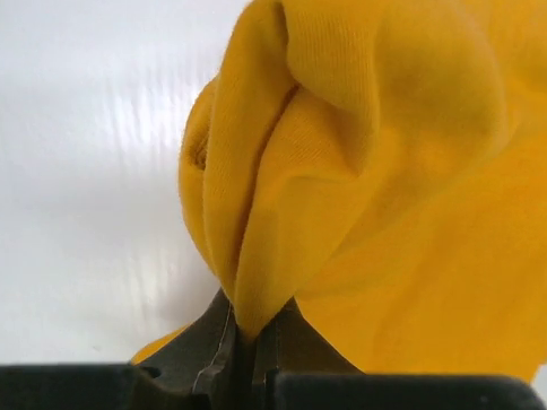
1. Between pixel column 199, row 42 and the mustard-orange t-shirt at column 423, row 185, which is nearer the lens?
The mustard-orange t-shirt at column 423, row 185 is nearer.
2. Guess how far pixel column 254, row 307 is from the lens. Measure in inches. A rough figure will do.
I'd say 4 in.
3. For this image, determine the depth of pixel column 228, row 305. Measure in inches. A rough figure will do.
That's 4 in.
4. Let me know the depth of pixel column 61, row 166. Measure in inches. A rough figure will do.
About 9 in from the camera.
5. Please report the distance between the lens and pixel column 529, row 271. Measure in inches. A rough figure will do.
I'd say 9 in.
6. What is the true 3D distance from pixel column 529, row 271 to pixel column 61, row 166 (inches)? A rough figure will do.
10 in or so.
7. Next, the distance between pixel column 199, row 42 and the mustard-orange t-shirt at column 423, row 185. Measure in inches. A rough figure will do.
Looks like 5 in.
